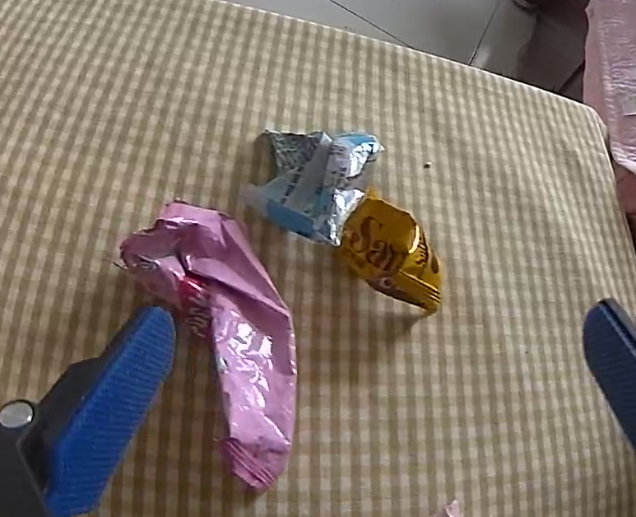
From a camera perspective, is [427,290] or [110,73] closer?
[427,290]

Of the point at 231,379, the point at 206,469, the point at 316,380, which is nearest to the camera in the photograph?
the point at 231,379

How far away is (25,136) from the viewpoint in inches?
10.18

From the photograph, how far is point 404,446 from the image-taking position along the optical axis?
0.824ft

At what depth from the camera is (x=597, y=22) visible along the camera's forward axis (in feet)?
2.077

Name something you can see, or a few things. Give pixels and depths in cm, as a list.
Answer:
- yellow checked table (14,106): 26.2 cm

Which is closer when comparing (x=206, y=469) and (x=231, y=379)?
(x=231, y=379)

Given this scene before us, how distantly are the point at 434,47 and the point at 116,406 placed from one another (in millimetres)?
1181

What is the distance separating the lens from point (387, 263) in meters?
0.261

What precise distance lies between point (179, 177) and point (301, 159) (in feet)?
0.233

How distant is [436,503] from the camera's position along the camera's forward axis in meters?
0.241

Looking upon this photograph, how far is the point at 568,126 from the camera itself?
394 mm

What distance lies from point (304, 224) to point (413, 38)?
101.1 centimetres

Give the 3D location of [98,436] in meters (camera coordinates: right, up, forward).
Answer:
(-0.040, -0.034, 0.083)

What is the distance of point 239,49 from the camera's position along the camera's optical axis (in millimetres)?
329

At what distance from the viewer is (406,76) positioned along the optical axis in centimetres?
36.4

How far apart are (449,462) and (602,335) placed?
183 millimetres

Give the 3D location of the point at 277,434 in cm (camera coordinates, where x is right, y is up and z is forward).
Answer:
(-1.7, -6.9, 19.1)
